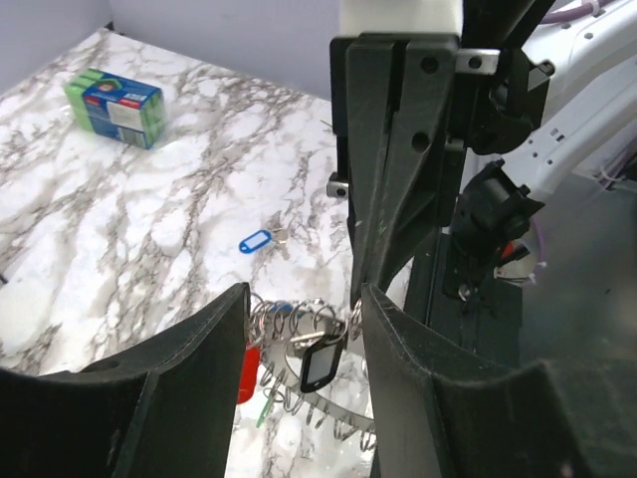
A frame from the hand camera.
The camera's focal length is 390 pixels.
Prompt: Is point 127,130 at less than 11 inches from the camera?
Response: no

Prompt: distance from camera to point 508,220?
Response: approximately 19.0 inches

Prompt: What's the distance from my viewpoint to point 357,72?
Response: approximately 7.0 inches

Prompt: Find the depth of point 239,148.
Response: approximately 25.3 inches

